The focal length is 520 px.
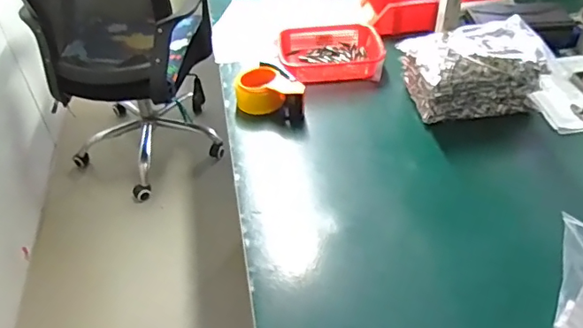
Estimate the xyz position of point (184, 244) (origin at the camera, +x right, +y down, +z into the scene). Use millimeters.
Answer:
(-374, 281, 1796)

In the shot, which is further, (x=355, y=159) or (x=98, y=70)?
(x=98, y=70)

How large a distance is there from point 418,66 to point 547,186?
29.9 cm

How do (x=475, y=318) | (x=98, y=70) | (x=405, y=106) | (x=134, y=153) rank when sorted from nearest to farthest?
(x=475, y=318) < (x=405, y=106) < (x=98, y=70) < (x=134, y=153)

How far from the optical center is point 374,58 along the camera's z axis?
110.1cm

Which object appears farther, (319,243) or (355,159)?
(355,159)

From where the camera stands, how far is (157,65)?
1625mm

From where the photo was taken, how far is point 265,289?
72.1 centimetres

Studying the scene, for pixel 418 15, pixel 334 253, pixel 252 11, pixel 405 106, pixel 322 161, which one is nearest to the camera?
pixel 334 253

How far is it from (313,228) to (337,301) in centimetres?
13.1

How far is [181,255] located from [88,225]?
0.451 meters

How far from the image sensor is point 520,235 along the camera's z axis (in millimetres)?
792

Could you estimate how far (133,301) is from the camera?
1755 mm

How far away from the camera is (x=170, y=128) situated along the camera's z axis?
2.109 metres

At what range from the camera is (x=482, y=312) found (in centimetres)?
70.4

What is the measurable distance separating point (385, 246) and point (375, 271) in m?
0.053

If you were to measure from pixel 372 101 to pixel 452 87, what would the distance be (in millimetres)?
181

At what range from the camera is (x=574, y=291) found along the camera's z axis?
23.41 inches

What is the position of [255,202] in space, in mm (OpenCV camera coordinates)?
(-59, 63, 841)

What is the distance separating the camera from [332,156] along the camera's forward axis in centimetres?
93.0

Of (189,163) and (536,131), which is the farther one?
(189,163)

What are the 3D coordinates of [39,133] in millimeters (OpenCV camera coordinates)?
(-980, -120, 1967)

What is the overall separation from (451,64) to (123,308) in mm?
1373
